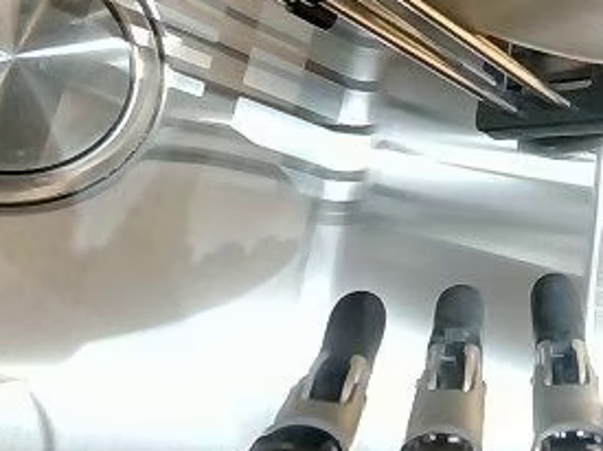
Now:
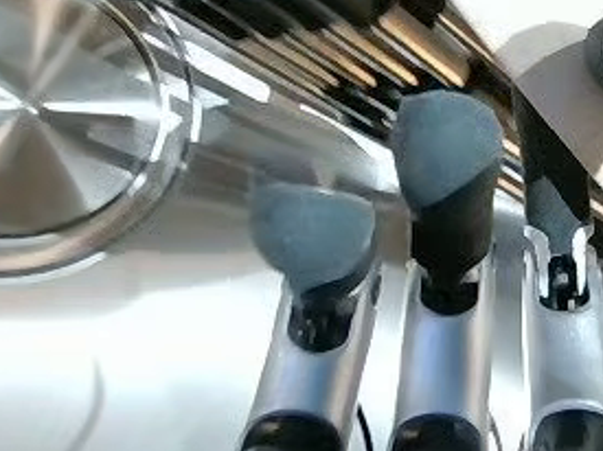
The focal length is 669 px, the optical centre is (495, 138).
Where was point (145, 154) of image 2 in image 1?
[123, 99]
